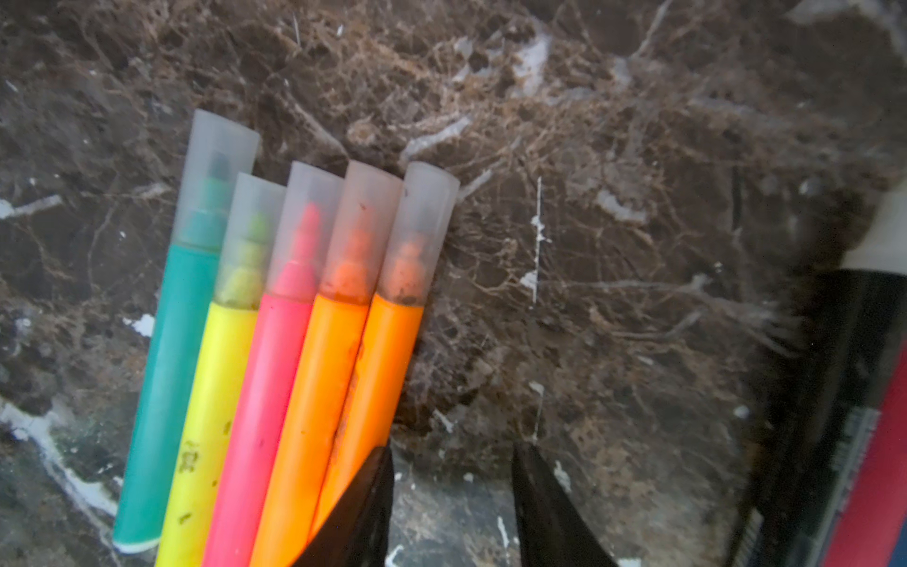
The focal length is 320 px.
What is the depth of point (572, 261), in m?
0.10
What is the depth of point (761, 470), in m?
0.10
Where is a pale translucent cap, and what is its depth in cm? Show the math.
Position in the image: (222, 150)
Edges: (197, 248), (228, 120)
Size in pixels = √((228 - 197)² + (248 - 120)²) = 132 px
Actual size ≈ 3.7 cm
Depth = focal length × actual size / size in pixels = 320 × 3.7 / 132 = 9.0 cm
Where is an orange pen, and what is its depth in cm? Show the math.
Position in the image: (373, 190)
Edges: (299, 362), (350, 375)
Size in pixels = √((350 - 299)² + (375 - 362)²) = 53 px
Actual size ≈ 1.5 cm
Depth = focal length × actual size / size in pixels = 320 × 1.5 / 53 = 9.1 cm
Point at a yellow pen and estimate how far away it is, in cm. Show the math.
Position in the image: (256, 201)
Edges: (196, 369), (242, 379)
Size in pixels = √((242 - 196)² + (379 - 369)²) = 47 px
Actual size ≈ 1.3 cm
Depth = focal length × actual size / size in pixels = 320 × 1.3 / 47 = 8.9 cm
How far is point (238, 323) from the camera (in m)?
0.09
